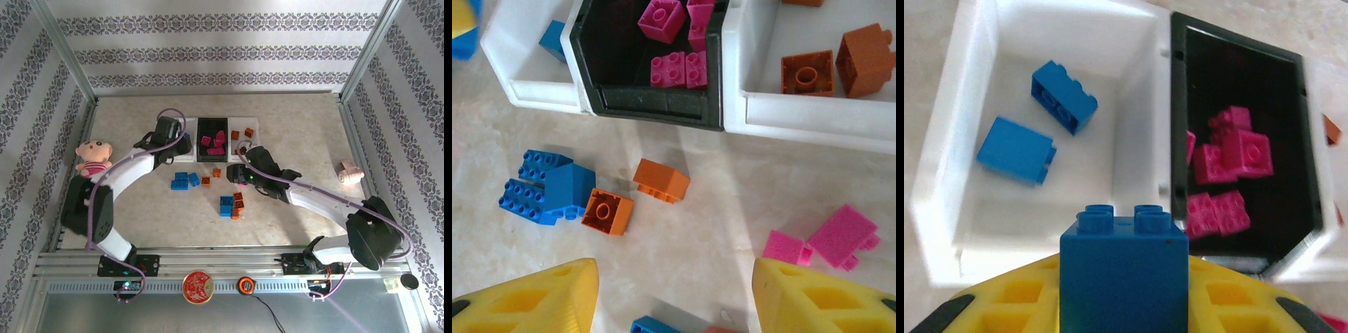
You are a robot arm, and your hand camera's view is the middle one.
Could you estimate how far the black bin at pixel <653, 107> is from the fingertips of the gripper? 14.7 centimetres
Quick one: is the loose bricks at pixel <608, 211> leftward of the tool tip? yes
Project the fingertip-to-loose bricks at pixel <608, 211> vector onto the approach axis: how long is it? 11.5 centimetres
